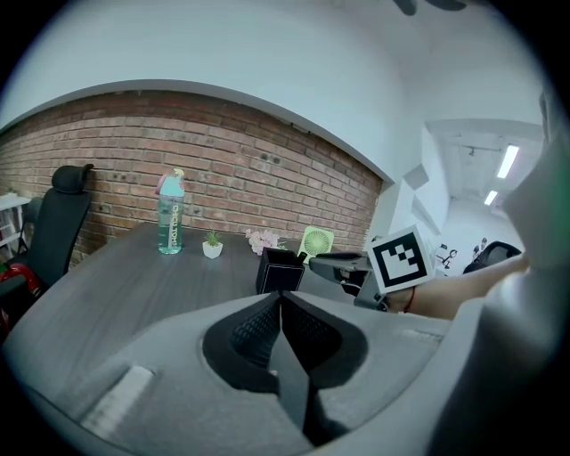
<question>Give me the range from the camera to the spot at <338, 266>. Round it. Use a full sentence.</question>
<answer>The photo places the spot at <338, 266> at a depth of 19cm.</answer>
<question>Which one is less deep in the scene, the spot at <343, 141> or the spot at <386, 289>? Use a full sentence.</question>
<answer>Between the spot at <343, 141> and the spot at <386, 289>, the lens is nearest to the spot at <386, 289>.</answer>
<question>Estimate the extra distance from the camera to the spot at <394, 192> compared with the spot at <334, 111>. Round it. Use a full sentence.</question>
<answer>Relative to the camera, the spot at <394, 192> is deeper than the spot at <334, 111> by 41cm.</answer>
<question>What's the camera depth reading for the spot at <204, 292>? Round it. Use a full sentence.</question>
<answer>From the viewpoint of this photo, the spot at <204, 292> is 28cm away.</answer>
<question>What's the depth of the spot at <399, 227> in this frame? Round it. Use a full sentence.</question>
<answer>Relative to the camera, the spot at <399, 227> sits at a depth of 113cm.</answer>
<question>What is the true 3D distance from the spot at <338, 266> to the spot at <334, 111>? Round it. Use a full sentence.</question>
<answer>The spot at <338, 266> and the spot at <334, 111> are 87cm apart.</answer>
